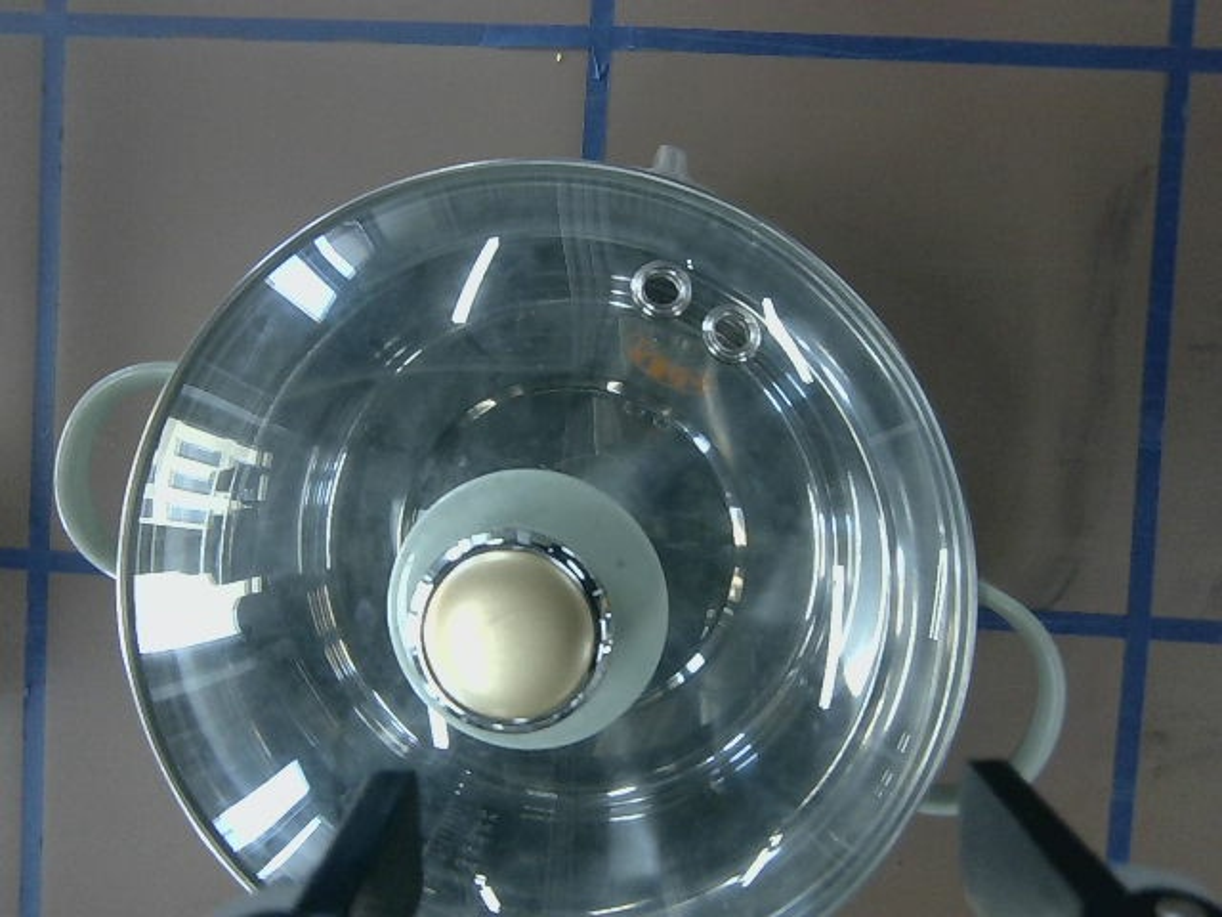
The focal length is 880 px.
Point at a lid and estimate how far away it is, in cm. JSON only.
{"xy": [722, 520], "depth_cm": 33.5}
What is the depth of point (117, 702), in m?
0.397
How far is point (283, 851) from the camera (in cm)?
26.6
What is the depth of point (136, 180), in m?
0.388
